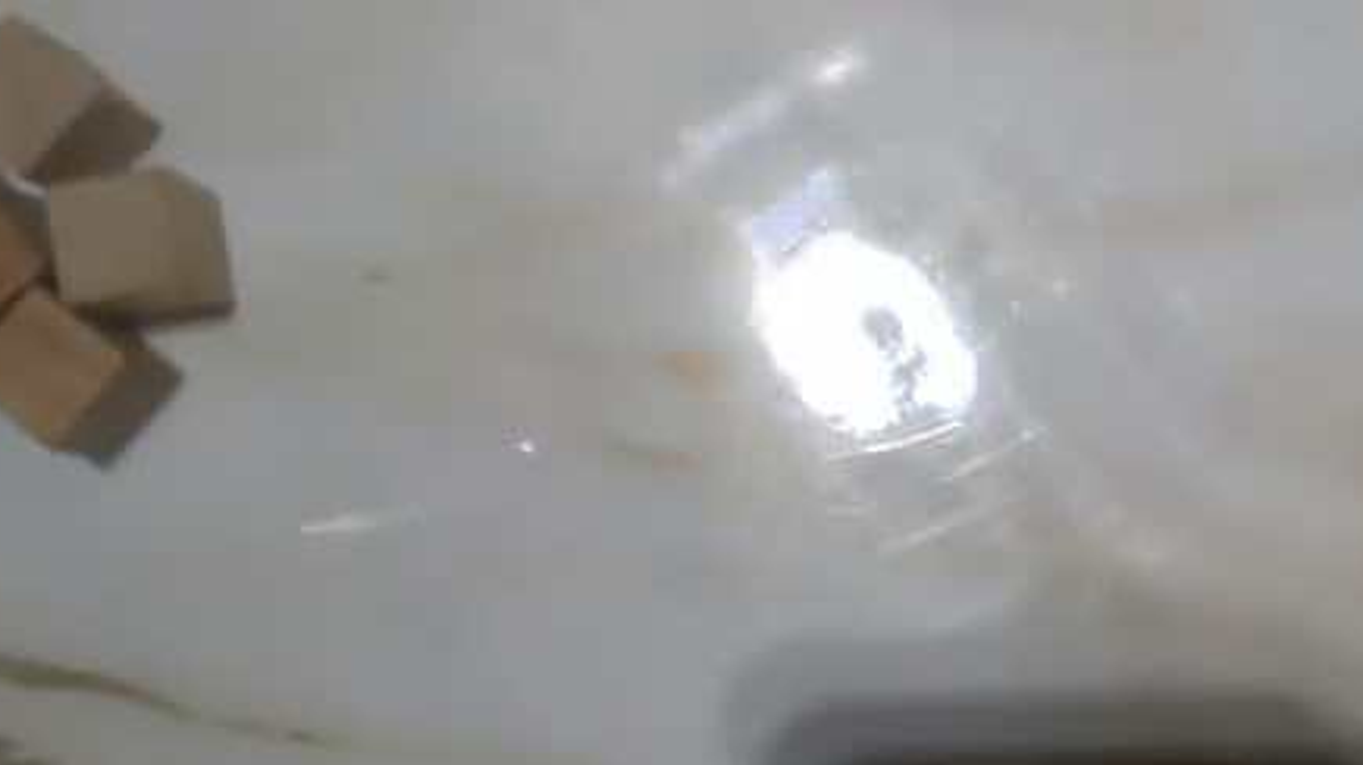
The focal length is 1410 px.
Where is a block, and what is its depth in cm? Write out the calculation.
Position in the image: (32, 105)
Opposite edges: (8, 164), (88, 60)
Size in the image = √((88 − 8)² + (164 − 60)²) = 131 px
True size ≈ 2.1 cm
Distance = focal length × true size ÷ size in the image = 1410 × 2.1 ÷ 131 = 22.6 cm
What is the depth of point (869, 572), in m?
0.244
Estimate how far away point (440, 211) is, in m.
0.243
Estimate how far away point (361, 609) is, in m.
0.245
